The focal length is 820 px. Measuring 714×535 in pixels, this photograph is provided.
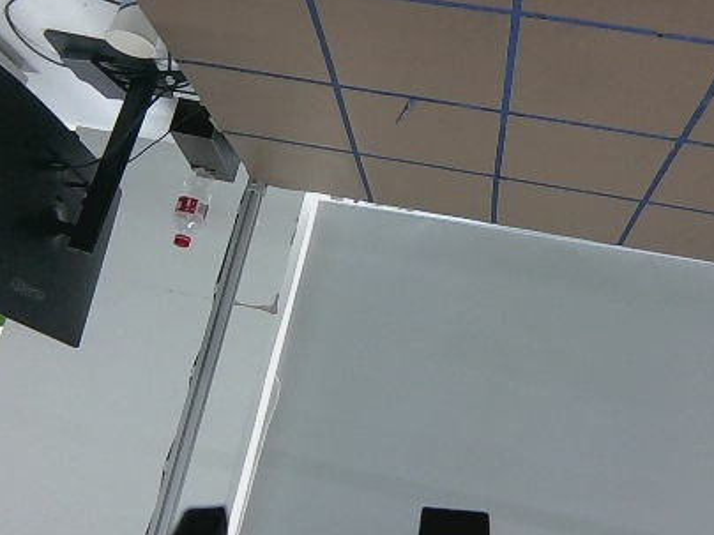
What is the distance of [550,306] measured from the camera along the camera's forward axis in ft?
8.665

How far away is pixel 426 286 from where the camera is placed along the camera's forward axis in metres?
2.715

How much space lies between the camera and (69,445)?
261.6cm

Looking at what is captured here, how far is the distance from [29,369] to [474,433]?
4.661ft

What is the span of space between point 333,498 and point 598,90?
73.72 inches

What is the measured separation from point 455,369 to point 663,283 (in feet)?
2.403

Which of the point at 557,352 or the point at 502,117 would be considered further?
the point at 557,352

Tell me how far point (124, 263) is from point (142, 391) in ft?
1.398

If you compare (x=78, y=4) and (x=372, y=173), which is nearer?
(x=78, y=4)

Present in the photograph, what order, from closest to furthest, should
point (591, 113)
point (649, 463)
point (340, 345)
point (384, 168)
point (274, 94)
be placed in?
point (591, 113)
point (274, 94)
point (384, 168)
point (649, 463)
point (340, 345)

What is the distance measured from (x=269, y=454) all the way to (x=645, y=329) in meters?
1.254

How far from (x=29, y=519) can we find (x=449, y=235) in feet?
5.119

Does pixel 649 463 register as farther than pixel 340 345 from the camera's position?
No

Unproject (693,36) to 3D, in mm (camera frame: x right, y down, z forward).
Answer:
(356, -245, 837)

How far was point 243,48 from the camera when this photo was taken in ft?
3.600

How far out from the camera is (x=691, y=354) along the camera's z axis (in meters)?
2.539

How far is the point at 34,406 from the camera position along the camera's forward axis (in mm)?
2665

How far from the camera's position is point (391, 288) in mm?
2729

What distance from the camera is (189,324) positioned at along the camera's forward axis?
2.679 m

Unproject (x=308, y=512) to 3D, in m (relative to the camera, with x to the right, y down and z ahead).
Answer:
(-0.146, 0.750, 2.574)

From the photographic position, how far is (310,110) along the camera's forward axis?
1.244m

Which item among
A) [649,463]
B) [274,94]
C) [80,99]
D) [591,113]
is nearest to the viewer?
[591,113]

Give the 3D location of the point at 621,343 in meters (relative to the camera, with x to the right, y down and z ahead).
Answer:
(0.839, 0.242, 2.579)
